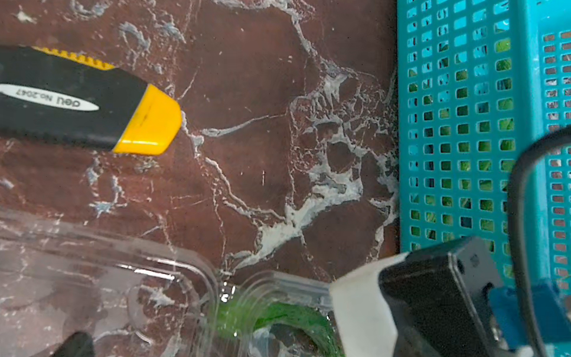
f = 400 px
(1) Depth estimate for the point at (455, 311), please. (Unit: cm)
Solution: Around 13.7cm
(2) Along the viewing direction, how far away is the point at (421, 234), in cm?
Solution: Around 29.2cm
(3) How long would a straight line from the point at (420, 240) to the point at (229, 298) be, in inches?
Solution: Around 5.6in
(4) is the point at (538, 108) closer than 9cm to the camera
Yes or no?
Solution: No
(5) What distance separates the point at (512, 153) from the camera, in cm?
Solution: Around 23.3cm
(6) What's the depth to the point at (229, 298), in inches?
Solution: Around 8.8in
